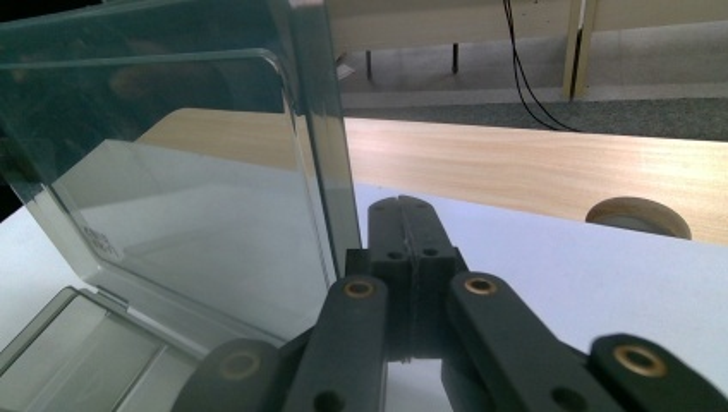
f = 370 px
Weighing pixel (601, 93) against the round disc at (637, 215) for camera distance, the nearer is the round disc at (637, 215).
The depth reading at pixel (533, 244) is 20.1 centimetres.
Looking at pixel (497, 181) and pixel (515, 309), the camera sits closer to pixel (515, 309).
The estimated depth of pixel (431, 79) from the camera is 167.5 centimetres.
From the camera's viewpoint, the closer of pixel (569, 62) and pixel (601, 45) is pixel (569, 62).
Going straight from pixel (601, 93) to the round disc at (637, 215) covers 134.2 centimetres.
